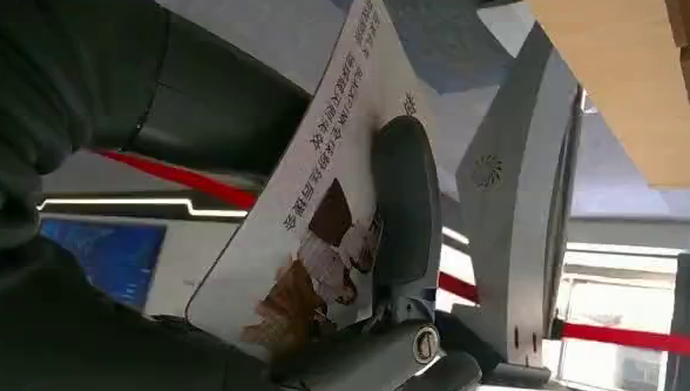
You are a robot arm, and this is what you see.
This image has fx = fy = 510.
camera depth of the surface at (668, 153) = 18.0 inches
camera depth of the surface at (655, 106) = 15.3 inches
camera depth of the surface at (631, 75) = 14.1 inches
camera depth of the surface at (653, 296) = 132.9 inches
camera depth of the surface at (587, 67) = 14.3 inches
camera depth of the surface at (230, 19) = 77.0 inches
